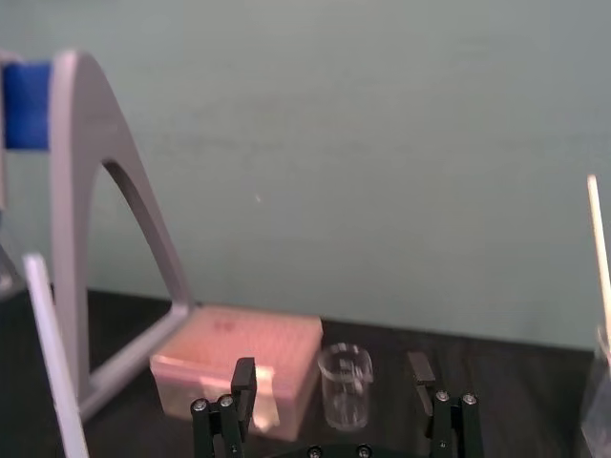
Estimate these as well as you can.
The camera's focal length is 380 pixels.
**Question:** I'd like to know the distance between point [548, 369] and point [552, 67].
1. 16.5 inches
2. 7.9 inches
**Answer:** 1

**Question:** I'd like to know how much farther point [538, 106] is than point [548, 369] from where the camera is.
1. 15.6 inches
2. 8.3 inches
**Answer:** 2

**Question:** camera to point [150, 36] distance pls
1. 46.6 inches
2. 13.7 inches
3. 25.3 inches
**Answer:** 3

